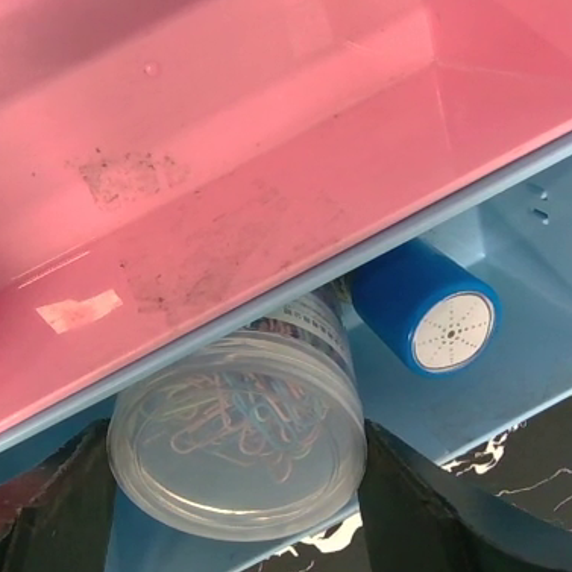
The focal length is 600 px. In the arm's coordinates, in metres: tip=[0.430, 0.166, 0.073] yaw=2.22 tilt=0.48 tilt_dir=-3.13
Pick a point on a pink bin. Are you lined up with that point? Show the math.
Pink bin: at (17, 187)
Spot straight below the gripper: (237, 434)
Error right in the image ~ -0.044 m
Error up in the image ~ 0.052 m
Image right, in the arm's axes = (cos(yaw), sin(yaw)) = (cos(2.22), sin(2.22)) = (-0.605, 0.797)
Image up, in the arm's axes = (-sin(yaw), cos(yaw)) = (-0.797, -0.605)
Move = error right * image right + error up * image up = -0.044 * (-0.605, 0.797) + 0.052 * (-0.797, -0.605) = (-0.015, -0.067) m
Goal = tip + move = (0.430, 0.166) + (-0.015, -0.067) = (0.415, 0.099) m
Length of the move = sqrt((-0.015)**2 + (-0.067)**2) = 0.069 m
Lined up (within 0.02 m)? 0.069 >= 0.02, so no
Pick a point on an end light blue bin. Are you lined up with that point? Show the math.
End light blue bin: at (566, 229)
Spot straight below the gripper: (237, 434)
Error right in the image ~ 0.102 m
Error up in the image ~ 0.040 m
Image right, in the arm's axes = (cos(yaw), sin(yaw)) = (cos(2.22), sin(2.22)) = (-0.605, 0.797)
Image up, in the arm's axes = (-sin(yaw), cos(yaw)) = (-0.797, -0.605)
Move = error right * image right + error up * image up = 0.102 * (-0.605, 0.797) + 0.040 * (-0.797, -0.605) = (-0.094, 0.057) m
Goal = tip + move = (0.430, 0.166) + (-0.094, 0.057) = (0.336, 0.223) m
Length of the move = sqrt((-0.094)**2 + 0.057**2) = 0.110 m
Lined up (within 0.02 m)? 0.110 >= 0.02, so no
